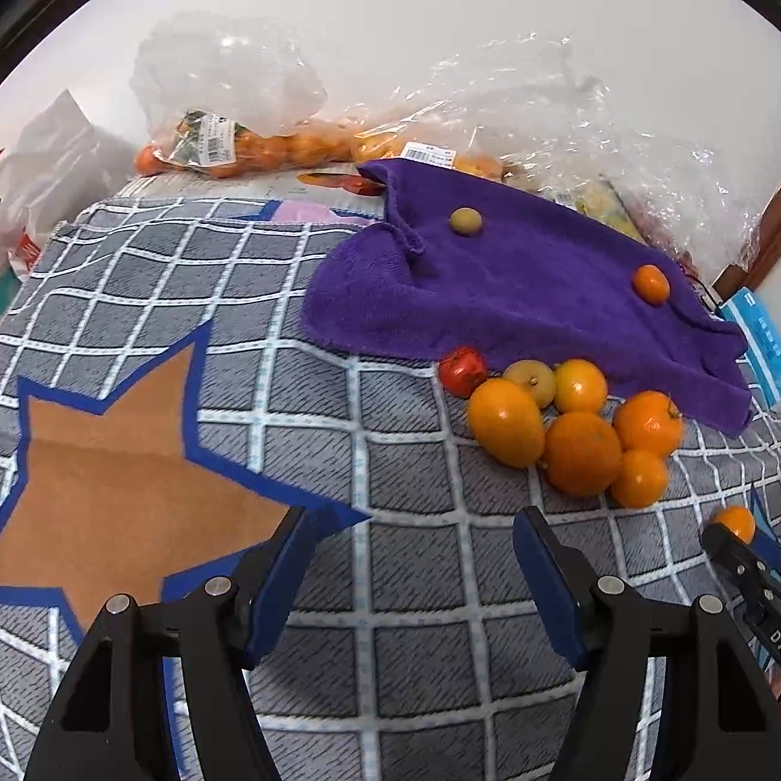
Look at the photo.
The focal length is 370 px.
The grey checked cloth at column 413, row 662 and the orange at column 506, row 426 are 0.101 meters apart.
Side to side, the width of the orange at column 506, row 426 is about 0.041 meters.
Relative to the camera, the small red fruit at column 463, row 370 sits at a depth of 0.170 meters.
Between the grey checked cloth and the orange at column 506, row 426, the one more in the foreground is the grey checked cloth.
